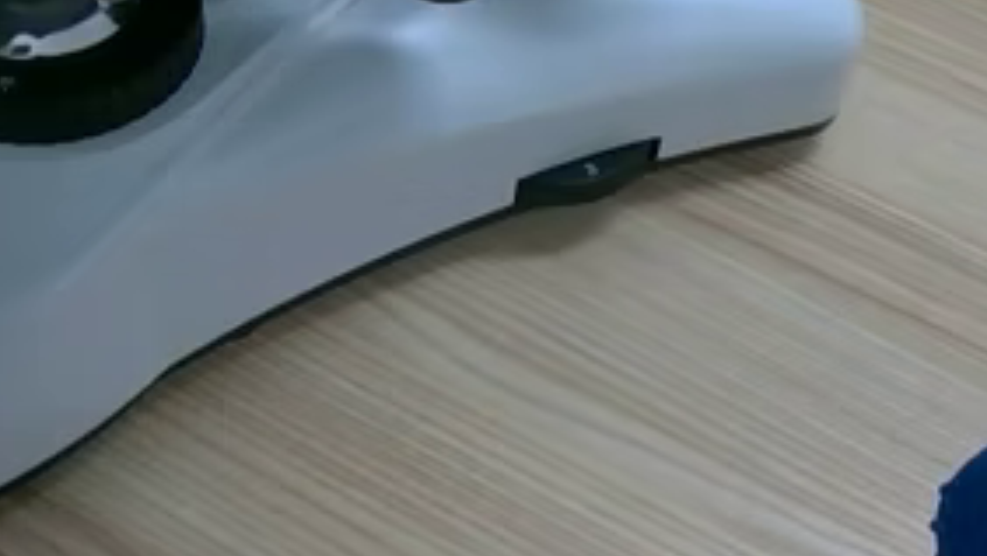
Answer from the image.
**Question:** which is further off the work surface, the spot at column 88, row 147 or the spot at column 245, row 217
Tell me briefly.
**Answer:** The spot at column 88, row 147 is higher.

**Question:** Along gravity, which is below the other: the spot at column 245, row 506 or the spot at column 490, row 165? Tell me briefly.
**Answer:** The spot at column 245, row 506 is lower.

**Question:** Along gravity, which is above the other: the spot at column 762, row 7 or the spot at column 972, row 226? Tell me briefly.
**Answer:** It's the spot at column 762, row 7.

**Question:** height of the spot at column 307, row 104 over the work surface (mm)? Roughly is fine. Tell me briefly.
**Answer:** It's 62 millimetres up.

